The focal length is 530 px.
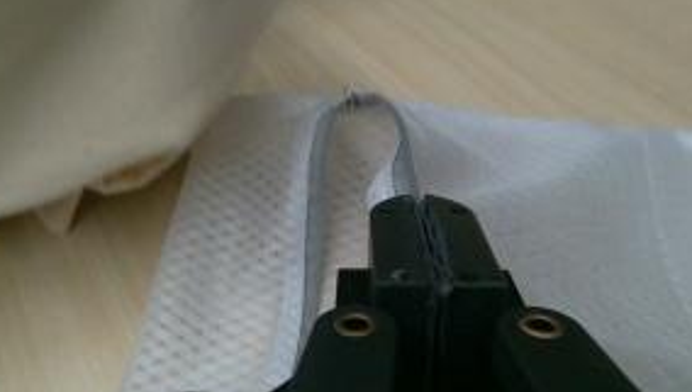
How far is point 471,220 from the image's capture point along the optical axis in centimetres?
9.9

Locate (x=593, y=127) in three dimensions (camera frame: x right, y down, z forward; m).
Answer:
(0.116, -0.032, 0.244)

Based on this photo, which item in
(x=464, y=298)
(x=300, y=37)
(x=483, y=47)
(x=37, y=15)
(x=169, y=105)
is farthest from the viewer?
(x=300, y=37)

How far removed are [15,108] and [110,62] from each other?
1.37 inches

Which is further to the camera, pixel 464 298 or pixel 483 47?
pixel 483 47

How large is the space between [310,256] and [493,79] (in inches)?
5.41

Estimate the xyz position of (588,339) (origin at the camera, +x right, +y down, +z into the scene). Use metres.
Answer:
(0.031, 0.018, 0.066)

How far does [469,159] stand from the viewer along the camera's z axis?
24.0 centimetres

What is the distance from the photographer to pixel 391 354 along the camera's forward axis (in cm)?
6.5

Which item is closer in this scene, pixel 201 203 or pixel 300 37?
pixel 201 203

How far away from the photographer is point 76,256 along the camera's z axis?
0.802 feet

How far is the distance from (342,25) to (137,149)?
171 millimetres

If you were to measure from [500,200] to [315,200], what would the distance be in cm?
8.1

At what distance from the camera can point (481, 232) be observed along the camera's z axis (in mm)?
93

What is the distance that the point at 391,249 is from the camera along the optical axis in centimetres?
8.8

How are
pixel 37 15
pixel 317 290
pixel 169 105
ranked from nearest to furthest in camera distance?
1. pixel 37 15
2. pixel 169 105
3. pixel 317 290

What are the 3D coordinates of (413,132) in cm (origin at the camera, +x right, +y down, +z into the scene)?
(3.2, -3.0, 25.4)

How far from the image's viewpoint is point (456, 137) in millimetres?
250

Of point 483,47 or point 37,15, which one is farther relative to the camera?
point 483,47

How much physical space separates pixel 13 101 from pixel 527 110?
0.215m

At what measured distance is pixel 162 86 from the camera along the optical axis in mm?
185

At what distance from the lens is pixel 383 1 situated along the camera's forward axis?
332 millimetres

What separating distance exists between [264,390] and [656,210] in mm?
172
